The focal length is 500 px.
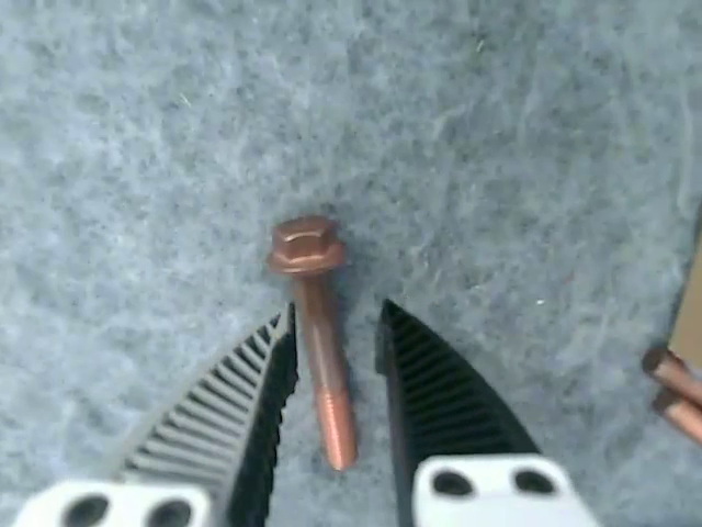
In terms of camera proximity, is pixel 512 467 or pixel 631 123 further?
pixel 631 123

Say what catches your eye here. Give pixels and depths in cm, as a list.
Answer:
- bolt (307, 245): 11.9 cm

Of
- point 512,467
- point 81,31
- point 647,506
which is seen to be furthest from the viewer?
point 647,506

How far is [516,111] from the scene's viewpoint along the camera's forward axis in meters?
0.132

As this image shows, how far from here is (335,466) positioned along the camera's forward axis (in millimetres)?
146

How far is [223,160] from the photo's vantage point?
5.09 inches

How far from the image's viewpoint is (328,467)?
15.5cm

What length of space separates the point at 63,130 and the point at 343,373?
0.315ft

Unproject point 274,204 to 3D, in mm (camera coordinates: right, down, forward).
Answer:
(-18, -16, 133)

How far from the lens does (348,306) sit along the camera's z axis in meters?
0.141

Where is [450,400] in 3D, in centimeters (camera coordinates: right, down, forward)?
(2.1, 2.6, 9.4)

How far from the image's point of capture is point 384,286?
141mm

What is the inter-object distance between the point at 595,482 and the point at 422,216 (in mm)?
110

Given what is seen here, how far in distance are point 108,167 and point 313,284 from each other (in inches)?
2.38

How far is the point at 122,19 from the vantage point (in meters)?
0.119

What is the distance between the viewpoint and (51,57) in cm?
12.0

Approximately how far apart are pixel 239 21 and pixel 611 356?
142 millimetres
